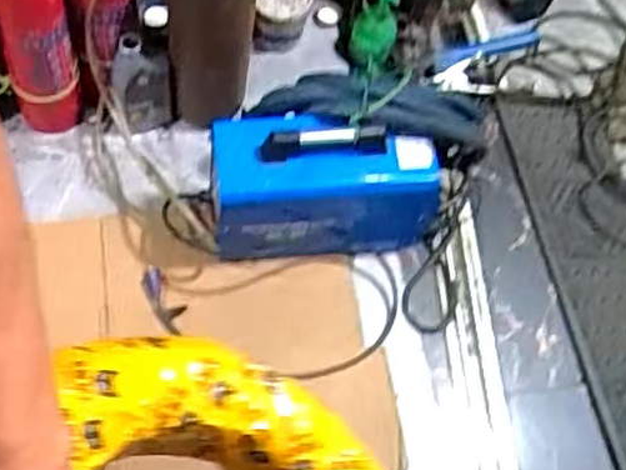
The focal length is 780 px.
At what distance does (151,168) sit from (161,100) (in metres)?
0.155

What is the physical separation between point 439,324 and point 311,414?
893 mm

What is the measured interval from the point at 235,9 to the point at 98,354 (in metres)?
0.932

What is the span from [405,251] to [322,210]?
0.739ft

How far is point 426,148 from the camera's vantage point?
1350 mm

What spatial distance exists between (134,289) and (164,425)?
0.912 m

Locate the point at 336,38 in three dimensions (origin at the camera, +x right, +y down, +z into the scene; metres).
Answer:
(0.037, -0.410, 1.771)

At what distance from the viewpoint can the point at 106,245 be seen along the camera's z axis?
1440 mm

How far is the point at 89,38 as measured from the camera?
140.9 centimetres

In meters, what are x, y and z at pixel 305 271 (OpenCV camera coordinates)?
(-0.019, 0.071, 1.478)

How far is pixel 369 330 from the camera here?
1.463 m

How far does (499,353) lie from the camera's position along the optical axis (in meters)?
1.484

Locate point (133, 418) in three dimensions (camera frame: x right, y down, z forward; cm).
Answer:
(-12.0, 12.2, 50.5)

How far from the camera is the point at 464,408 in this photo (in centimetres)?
144.5

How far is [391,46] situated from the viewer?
1704mm

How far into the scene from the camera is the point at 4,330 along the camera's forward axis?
34.3cm

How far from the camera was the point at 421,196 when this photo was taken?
1377 millimetres
